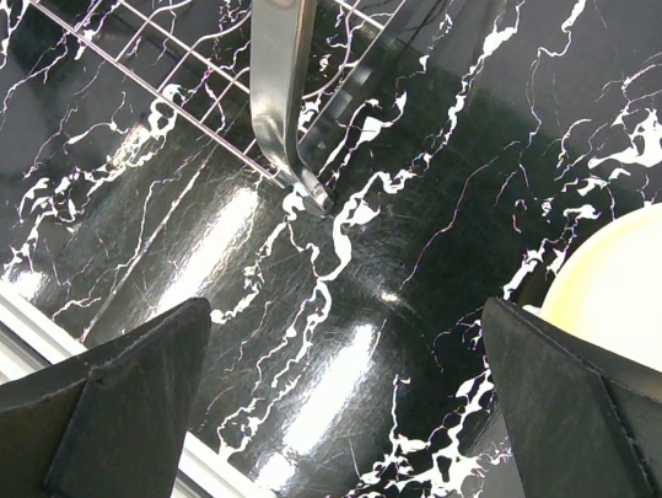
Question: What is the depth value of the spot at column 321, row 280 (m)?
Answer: 0.343

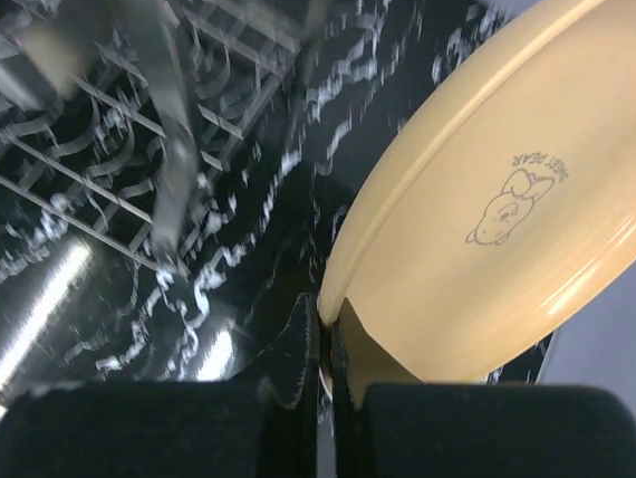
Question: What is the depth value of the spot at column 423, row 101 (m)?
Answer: 0.556

